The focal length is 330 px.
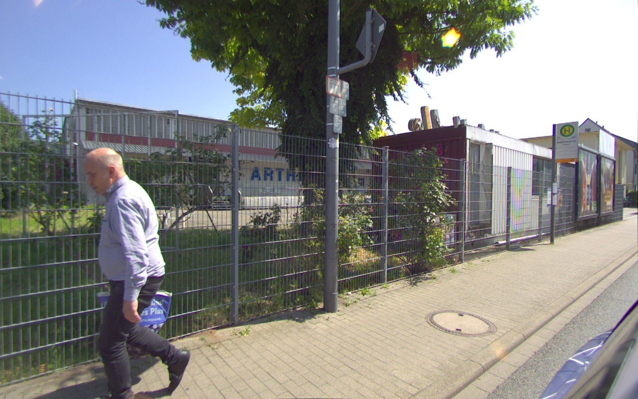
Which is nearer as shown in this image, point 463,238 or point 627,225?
point 463,238

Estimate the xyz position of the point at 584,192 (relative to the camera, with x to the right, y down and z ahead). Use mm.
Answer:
(10498, -141, 12822)

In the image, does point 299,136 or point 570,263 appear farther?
point 570,263

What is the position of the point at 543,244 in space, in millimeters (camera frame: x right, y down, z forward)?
(6316, 1301, 9124)

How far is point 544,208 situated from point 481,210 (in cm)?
463

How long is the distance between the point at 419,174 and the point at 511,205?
414 centimetres

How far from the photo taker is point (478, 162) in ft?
28.5

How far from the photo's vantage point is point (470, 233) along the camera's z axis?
7986 mm

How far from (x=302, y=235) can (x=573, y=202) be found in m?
12.4

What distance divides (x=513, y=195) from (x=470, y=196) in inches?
106

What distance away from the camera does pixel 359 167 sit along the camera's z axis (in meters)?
7.84

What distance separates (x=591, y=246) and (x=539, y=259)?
345cm

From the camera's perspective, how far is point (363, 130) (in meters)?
7.69

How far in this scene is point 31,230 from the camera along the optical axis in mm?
10261

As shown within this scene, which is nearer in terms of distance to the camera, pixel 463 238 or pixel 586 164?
pixel 463 238

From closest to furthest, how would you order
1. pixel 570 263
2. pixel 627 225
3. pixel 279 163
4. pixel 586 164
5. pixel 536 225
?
1. pixel 279 163
2. pixel 570 263
3. pixel 536 225
4. pixel 586 164
5. pixel 627 225

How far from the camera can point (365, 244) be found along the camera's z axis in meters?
8.02

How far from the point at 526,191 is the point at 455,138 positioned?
400cm

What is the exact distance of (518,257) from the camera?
286 inches

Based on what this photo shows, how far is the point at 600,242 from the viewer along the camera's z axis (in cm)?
1002

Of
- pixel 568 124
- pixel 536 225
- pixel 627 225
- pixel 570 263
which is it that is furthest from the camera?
pixel 627 225

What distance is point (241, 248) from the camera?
24.1ft

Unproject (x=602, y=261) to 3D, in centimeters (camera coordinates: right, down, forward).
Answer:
(630, 139, 723)
